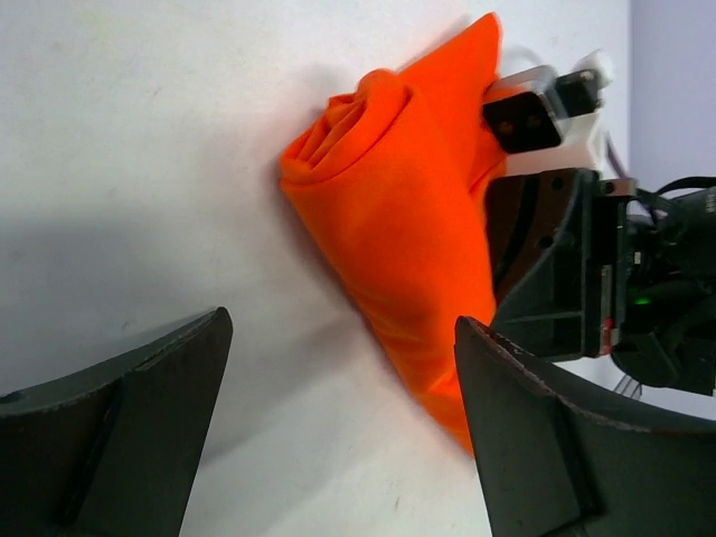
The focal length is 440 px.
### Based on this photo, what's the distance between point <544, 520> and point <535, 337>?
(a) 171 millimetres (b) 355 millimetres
a

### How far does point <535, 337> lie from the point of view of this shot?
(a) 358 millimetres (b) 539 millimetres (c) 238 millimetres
c

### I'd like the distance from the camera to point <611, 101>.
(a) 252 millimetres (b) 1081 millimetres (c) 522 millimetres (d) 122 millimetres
c

